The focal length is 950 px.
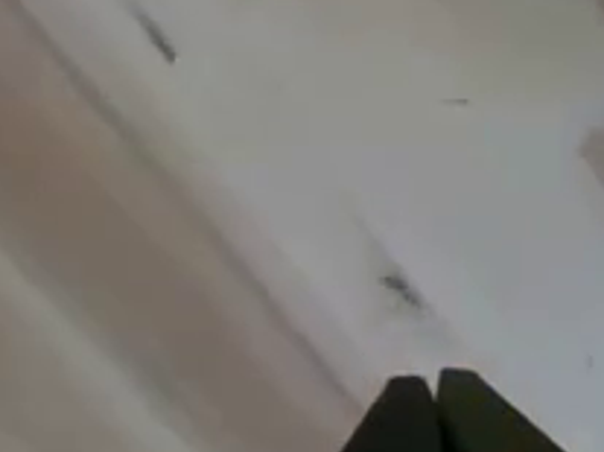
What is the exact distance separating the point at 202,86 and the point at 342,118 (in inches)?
1.21

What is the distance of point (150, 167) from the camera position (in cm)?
19.1

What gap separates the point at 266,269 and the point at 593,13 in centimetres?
9.3

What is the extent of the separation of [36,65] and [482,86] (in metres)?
0.09

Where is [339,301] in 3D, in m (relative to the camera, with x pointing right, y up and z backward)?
(0.009, -0.017, -0.210)

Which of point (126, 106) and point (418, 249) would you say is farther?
point (418, 249)

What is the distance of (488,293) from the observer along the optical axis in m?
0.22

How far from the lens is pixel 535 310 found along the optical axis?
0.742ft

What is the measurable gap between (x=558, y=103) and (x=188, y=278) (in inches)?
3.65

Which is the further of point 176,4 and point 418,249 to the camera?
point 418,249

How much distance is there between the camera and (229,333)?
0.20 meters

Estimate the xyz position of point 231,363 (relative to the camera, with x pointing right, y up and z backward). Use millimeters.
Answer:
(-15, -30, -206)

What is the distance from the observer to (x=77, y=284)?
0.19m

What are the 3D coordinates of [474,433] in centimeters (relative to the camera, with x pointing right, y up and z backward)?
(1.6, -1.9, -8.6)

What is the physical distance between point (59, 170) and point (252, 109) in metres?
0.04

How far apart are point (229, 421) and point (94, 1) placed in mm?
94

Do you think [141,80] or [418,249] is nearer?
[141,80]

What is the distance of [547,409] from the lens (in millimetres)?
234

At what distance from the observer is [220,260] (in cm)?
20.0

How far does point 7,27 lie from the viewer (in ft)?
0.58

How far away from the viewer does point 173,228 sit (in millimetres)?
195
